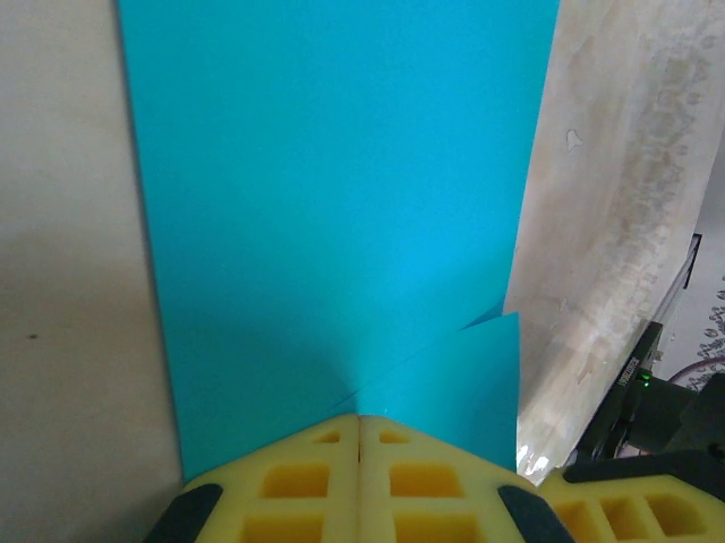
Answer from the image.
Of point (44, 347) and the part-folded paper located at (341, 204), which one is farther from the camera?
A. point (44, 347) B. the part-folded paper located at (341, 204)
B
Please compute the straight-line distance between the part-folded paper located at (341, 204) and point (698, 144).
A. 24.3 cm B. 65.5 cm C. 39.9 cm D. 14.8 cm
C
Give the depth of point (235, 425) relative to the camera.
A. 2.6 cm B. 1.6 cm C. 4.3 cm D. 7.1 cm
D
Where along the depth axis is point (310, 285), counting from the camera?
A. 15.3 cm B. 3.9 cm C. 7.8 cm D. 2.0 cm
C
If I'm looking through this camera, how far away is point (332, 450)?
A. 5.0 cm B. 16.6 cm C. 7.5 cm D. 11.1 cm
C
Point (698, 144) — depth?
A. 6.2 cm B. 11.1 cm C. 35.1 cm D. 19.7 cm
C
